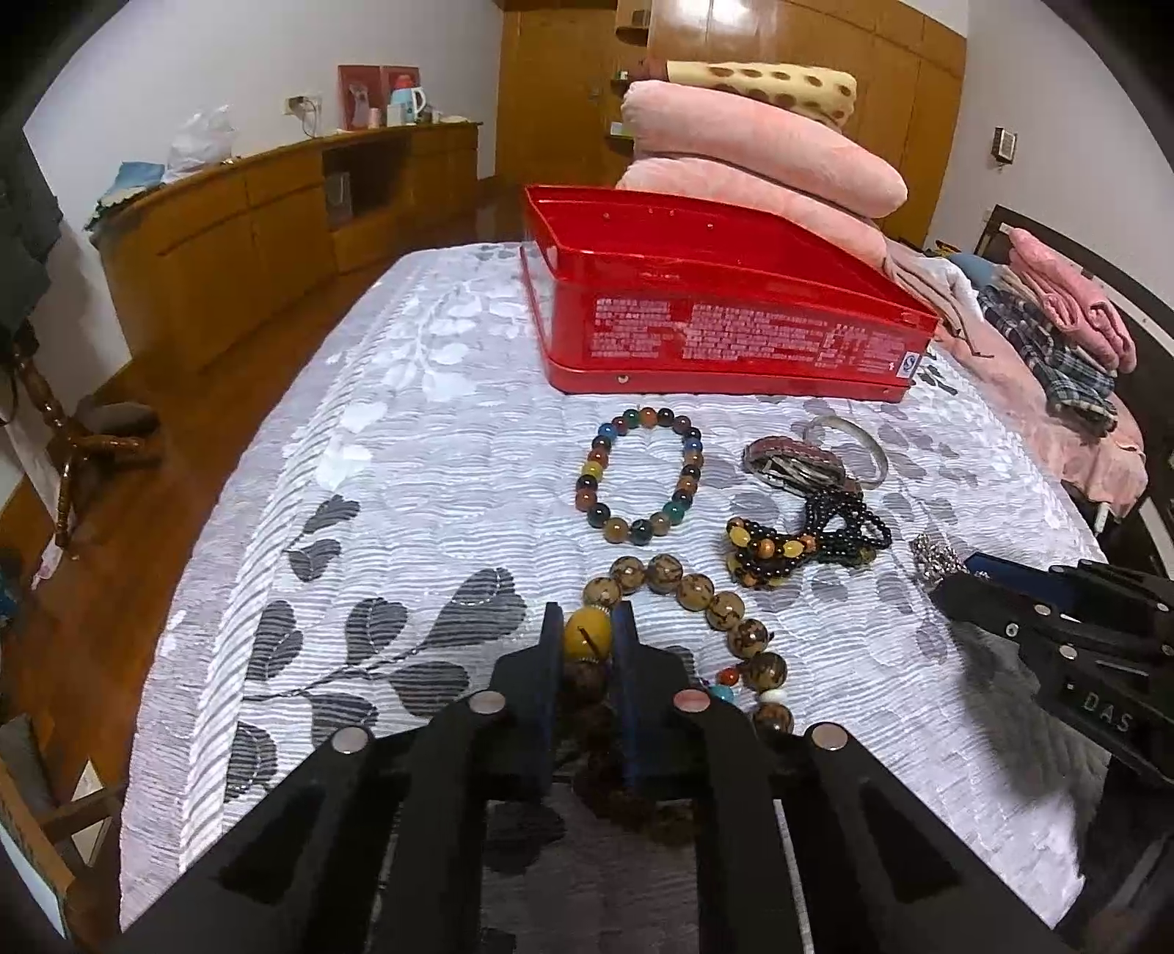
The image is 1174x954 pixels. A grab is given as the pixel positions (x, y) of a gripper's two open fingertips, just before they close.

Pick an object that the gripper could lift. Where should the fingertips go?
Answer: [[751, 429], [845, 592]]

